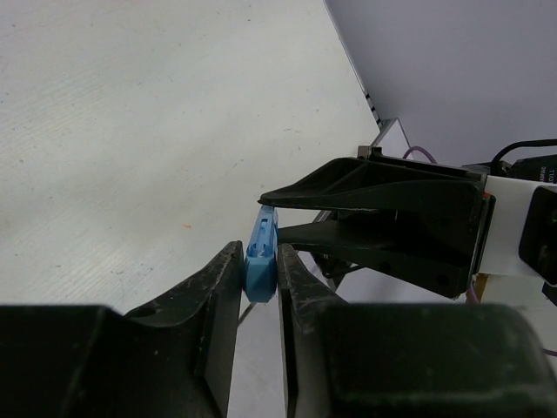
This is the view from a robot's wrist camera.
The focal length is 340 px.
Operator: Please tell me the depth of pixel (48, 109) as seen from the camera.
Robot: around 0.316 meters
Operator: Please tell me the depth of pixel (549, 256) as seen from the camera.
Robot: around 0.164 meters
Operator: Please tell me the depth of pixel (106, 245) as seen from the camera.
Robot: around 0.346 meters
Operator: Please tell me the depth of pixel (161, 16) as seen from the camera.
Robot: around 0.394 meters
Operator: Please tell me the depth of pixel (220, 347) as seen from the camera.
Robot: around 0.095 meters
Operator: Please tell me the depth of pixel (435, 33) as seen from the camera.
Robot: around 0.588 meters
